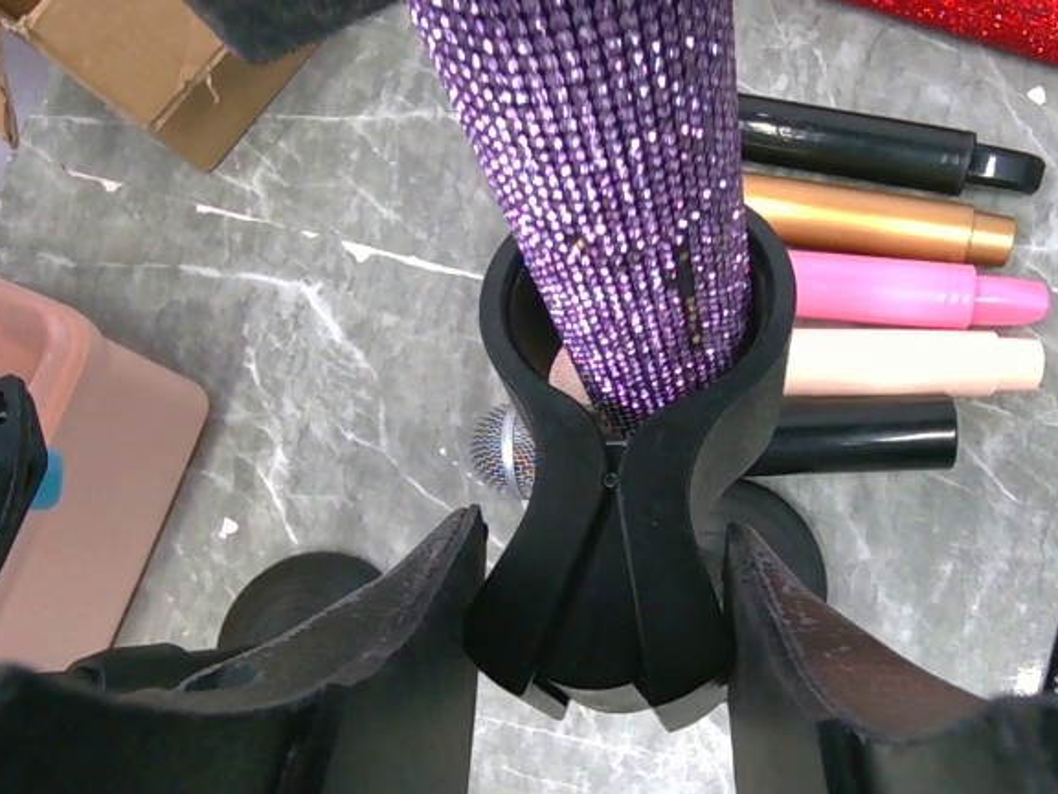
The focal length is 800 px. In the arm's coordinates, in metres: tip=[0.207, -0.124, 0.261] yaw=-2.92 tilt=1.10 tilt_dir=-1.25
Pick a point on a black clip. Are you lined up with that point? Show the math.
Black clip: pixel (599, 629)
Going straight down, the gripper lands at: (615, 539)
Gap right in the picture: about 0.004 m
Gap up in the picture: about -0.016 m
Picture right, in the arm's axes = (cos(yaw), sin(yaw)) = (cos(-2.92), sin(-2.92)) = (-0.976, -0.220)
Picture up, in the arm's axes = (-sin(yaw), cos(yaw)) = (0.220, -0.976)
Move = gap right * picture right + gap up * picture up = 0.004 * (-0.976, -0.220) + (-0.016) * (0.220, -0.976) = (-0.007, 0.015) m
Goal = tip + move = (0.207, -0.124) + (-0.007, 0.015) = (0.200, -0.109) m
Length of the move = sqrt((-0.007)^2 + 0.015^2) = 0.017 m
Lined up (within 0.02 m)? 0.017 < 0.02, so yes
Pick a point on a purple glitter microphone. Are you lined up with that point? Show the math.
Purple glitter microphone: pixel (588, 81)
Going straight down, the gripper lands at: (615, 539)
Gap right in the picture: about 0.014 m (measured parallel to the ground, though from here the point appears left of the landing spot)
Gap up in the picture: about 0.044 m
Picture right, in the arm's axes = (cos(yaw), sin(yaw)) = (cos(-2.92), sin(-2.92)) = (-0.976, -0.220)
Picture up, in the arm's axes = (-sin(yaw), cos(yaw)) = (0.220, -0.976)
Move = gap right * picture right + gap up * picture up = 0.014 * (-0.976, -0.220) + 0.044 * (0.220, -0.976) = (-0.004, -0.046) m
Goal = tip + move = (0.207, -0.124) + (-0.004, -0.046) = (0.203, -0.170) m
Length of the move = sqrt((-0.004)^2 + (-0.046)^2) = 0.046 m
Lined up (within 0.02 m)? 0.046 >= 0.02, so no
